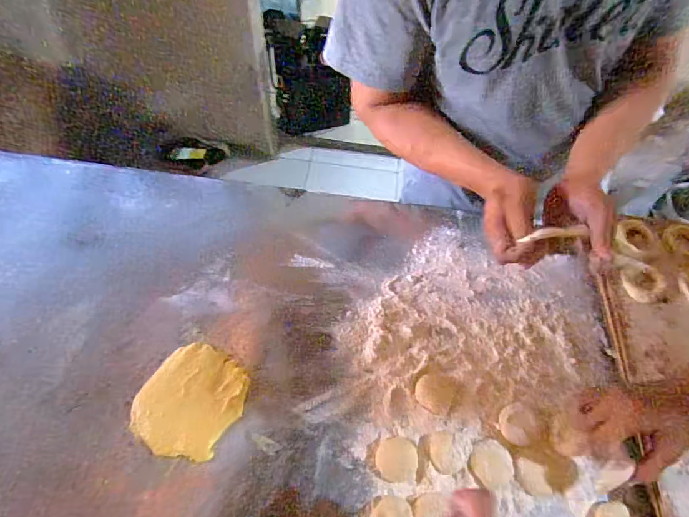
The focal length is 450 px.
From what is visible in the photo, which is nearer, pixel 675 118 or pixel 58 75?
pixel 58 75

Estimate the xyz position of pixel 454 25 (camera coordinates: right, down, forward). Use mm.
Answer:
(127, -268, 505)

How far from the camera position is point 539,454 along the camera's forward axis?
482 millimetres

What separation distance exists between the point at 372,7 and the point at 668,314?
55.0cm

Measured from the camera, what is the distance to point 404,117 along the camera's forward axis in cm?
64.6

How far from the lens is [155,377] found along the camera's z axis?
0.522 meters

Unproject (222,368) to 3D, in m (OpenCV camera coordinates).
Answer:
(-0.140, 0.127, 0.532)

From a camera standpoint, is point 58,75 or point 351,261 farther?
point 58,75

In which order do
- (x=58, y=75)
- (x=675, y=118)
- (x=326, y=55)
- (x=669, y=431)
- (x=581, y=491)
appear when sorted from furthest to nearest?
(x=675, y=118) > (x=58, y=75) > (x=326, y=55) > (x=581, y=491) > (x=669, y=431)

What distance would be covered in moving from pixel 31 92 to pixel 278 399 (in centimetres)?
82.1

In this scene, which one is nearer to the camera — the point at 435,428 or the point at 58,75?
the point at 435,428

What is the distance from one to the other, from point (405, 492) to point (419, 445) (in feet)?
0.162

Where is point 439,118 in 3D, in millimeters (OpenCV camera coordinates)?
(134, -197, 620)

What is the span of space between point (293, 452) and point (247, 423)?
0.199ft

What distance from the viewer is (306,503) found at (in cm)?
47.0

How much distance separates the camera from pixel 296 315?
584 millimetres

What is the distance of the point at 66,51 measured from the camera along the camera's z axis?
0.939 metres

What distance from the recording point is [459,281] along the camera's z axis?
623 mm

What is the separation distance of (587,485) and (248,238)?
53.6cm

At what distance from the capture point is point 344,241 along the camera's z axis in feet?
2.192

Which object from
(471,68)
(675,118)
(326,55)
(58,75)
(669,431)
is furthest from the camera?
(675,118)

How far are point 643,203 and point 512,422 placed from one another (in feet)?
4.898

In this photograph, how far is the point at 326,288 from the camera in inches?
24.11
